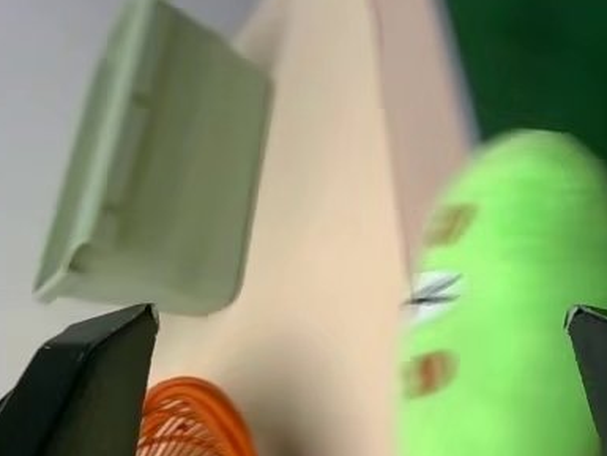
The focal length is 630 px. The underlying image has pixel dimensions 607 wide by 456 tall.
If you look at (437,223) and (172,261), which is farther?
(172,261)

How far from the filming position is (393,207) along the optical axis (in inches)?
14.58

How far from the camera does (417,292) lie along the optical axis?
19.1cm

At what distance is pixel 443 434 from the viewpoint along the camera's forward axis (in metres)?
0.16

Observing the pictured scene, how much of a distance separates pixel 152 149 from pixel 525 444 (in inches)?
14.87

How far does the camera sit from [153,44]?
0.48 metres

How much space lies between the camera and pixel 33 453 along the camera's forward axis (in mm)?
60

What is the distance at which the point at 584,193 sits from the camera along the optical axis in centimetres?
16.1

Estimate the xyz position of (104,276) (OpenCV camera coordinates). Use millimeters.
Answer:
(-142, 36, 445)

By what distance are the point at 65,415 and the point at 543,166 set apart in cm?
13.8

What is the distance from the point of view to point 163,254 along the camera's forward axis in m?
0.45

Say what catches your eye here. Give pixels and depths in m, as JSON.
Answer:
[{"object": "toy", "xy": [514, 366], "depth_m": 0.147}]

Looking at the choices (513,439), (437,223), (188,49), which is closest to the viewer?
(513,439)

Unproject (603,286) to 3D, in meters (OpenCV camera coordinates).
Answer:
(0.074, 0.014, 0.151)

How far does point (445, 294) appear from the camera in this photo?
0.18 m

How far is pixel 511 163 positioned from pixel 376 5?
0.34 metres

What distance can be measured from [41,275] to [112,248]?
12.9cm

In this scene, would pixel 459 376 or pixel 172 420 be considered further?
pixel 172 420
